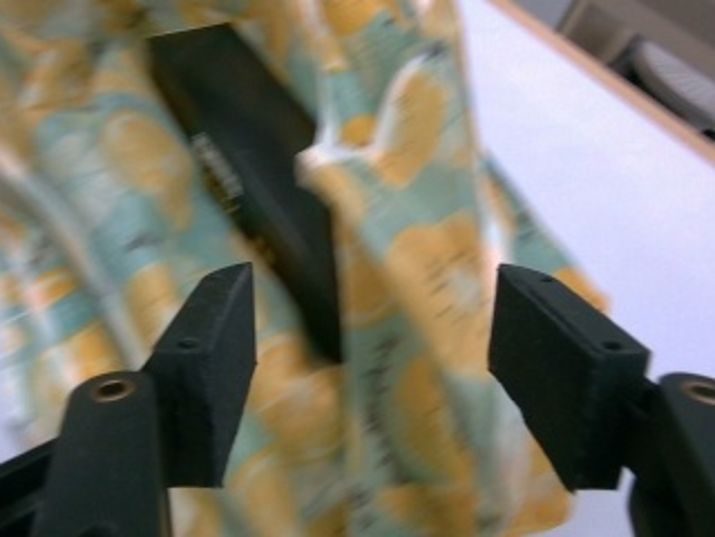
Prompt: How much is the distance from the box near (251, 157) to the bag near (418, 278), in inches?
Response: Close to 3.6 in.

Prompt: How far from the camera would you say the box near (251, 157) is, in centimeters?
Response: Approximately 19.8 cm.

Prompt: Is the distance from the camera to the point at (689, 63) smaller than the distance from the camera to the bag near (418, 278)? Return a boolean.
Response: False

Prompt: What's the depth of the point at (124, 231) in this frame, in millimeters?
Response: Estimated at 162 mm.

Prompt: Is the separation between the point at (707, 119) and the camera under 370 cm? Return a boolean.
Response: True

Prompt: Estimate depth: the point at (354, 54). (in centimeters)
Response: It's 20.6 cm away.

